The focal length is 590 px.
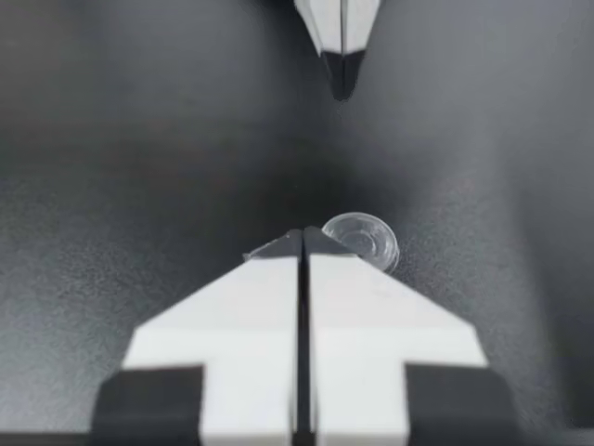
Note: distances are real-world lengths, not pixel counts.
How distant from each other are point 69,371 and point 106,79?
0.236 m

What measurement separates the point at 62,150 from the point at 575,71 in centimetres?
37.5

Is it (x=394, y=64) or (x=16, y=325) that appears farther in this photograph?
(x=394, y=64)

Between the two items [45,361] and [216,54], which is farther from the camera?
[216,54]

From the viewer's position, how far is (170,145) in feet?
1.317

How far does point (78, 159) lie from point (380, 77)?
0.223 meters

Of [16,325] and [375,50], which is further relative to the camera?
[375,50]

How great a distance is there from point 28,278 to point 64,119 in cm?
13.5

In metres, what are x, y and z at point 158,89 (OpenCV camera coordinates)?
(-0.100, -0.105, 0.436)

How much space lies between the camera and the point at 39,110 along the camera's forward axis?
0.429 meters

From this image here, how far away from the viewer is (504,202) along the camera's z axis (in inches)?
14.41

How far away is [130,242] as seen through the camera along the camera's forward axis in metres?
0.353

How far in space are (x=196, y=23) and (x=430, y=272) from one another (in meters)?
0.292

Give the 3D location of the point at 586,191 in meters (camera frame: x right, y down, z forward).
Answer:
(0.182, -0.025, 0.368)

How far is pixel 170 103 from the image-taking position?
0.426m

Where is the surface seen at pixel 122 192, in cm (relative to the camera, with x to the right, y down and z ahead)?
(-10.9, -2.5, 37.7)

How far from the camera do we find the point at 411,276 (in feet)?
1.100

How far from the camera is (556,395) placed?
0.292m

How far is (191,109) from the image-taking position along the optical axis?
42.2 cm

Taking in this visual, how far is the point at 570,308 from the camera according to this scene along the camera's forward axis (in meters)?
0.321
